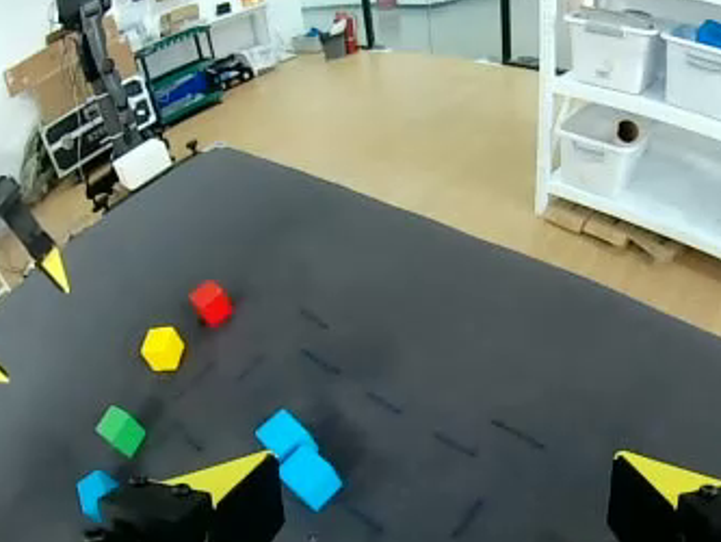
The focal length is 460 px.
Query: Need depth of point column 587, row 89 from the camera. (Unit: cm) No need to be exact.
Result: I'd say 120 cm.
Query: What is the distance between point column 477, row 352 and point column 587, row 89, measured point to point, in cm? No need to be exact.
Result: Somewhere around 119 cm.
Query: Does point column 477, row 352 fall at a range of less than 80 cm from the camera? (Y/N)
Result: Y.
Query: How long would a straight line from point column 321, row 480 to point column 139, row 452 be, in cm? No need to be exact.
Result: Best guess: 20 cm.
